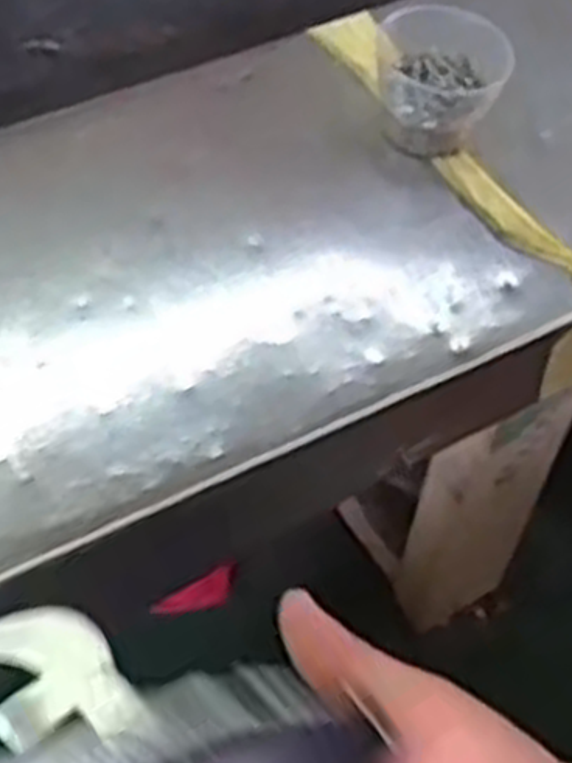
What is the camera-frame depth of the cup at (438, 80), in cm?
61.6
